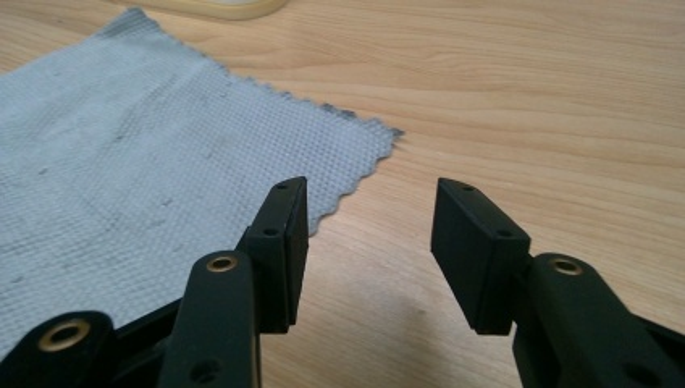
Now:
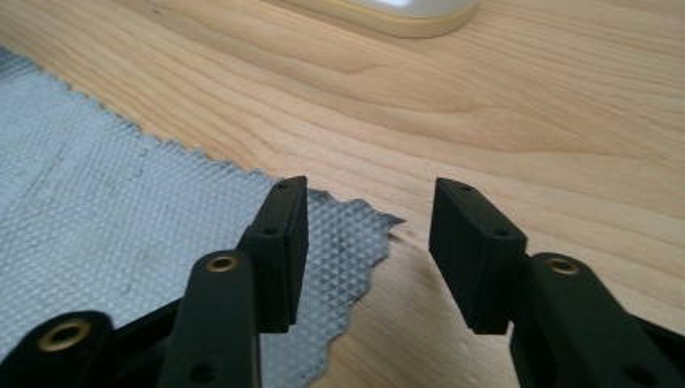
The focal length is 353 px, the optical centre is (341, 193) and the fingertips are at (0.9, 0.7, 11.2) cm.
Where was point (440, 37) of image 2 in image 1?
[263, 18]
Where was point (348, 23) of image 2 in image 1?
[198, 15]
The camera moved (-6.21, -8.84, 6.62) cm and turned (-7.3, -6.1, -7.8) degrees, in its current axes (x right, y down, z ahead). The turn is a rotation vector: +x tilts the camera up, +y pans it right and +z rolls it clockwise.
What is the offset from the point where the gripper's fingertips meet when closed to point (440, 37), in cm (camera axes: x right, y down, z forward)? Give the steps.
In image 1: (263, 18)
Lens distortion: small
With the camera's turn undone = (263, 18) rotated by (7.3, 6.1, 7.8) degrees = (326, -46)
Shift in x = 326 - 440 = -114 px
Pixels from centre = 326 - 341 = -15 px
Depth = (focal length · move right - pixels from centre · move ahead) / shift = (353 · (-6.21) - (-15) · 6.62) / (-114) = (-2192.13 - (-99.3)) / (-114) = -2092.83 / (-114) = 18.4 cm
Right of the camera = (x - centre x) · depth / focal length = (440 - 341) · 18.4 / 353 = 5.2 cm
Down from the camera = (y - centre y) · depth / focal length = (37 - 193) · 18.4 / 353 = -8.1 cm
Offset = (right, down, depth) - fingertips = (5.2, -8.1, 18.4) - (0.9, 0.7, 11.2) = (4.3, -8.8, 7.2) cm
Between the fingers? no
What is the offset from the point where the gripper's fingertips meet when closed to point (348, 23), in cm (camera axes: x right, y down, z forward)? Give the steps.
In image 1: (198, 15)
Lens distortion: small
With the camera's turn undone = (198, 15) rotated by (7.3, 6.1, 7.8) degrees = (260, -55)
Shift in x = 260 - 348 = -88 px
Pixels from centre = 260 - 341 = -81 px
Depth = (focal length · move right - pixels from centre · move ahead) / shift = (353 · (-6.21) - (-81) · 6.62) / (-88) = (-2192.13 - (-536.22)) / (-88) = -1655.91 / (-88) = 18.8 cm
Right of the camera = (x - centre x) · depth / focal length = (348 - 341) · 18.8 / 353 = 0.4 cm
Down from the camera = (y - centre y) · depth / focal length = (23 - 193) · 18.8 / 353 = -9.1 cm
Offset = (right, down, depth) - fingertips = (0.4, -9.1, 18.8) - (0.9, 0.7, 11.2) = (-0.5, -9.8, 7.6) cm
Between the fingers? no
